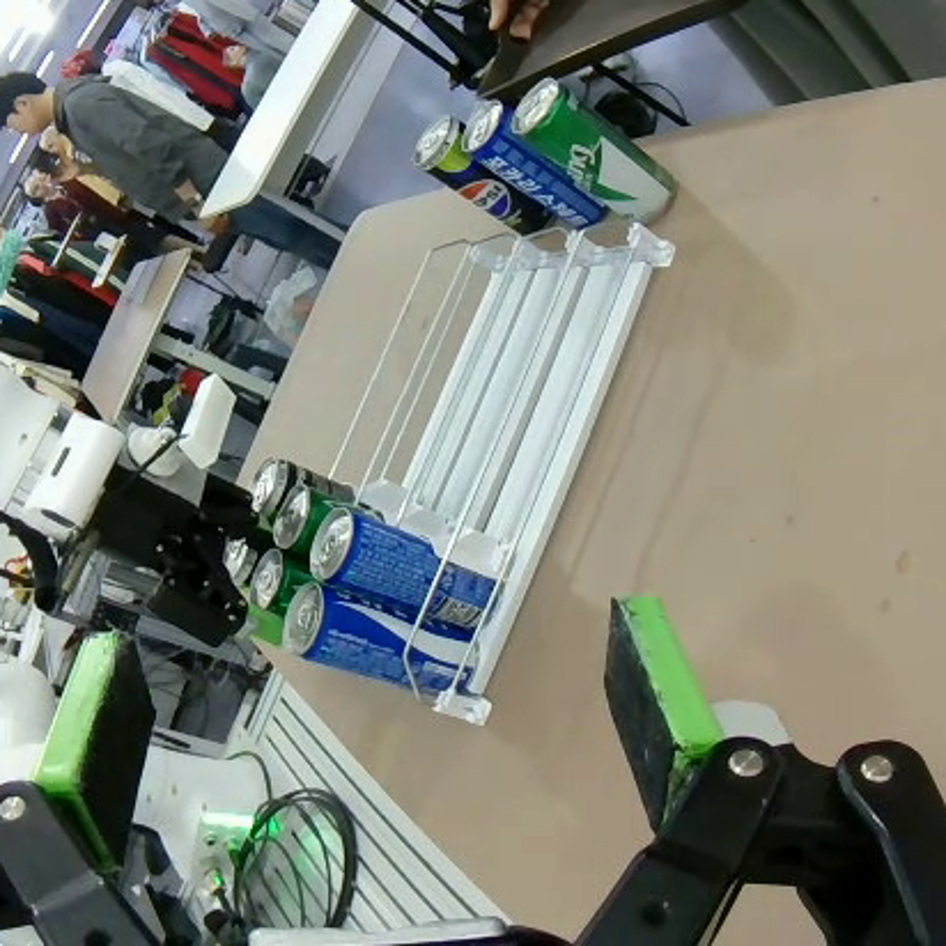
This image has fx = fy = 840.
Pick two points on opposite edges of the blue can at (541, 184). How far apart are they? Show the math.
Real span ~ 13.6 cm
Opposite edges: (471, 115), (584, 226)
Span in the image = sqrt((584 - 471)**2 + (226 - 115)**2) = 158 px
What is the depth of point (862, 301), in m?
0.435
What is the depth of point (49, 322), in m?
3.273
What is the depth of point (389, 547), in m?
0.547
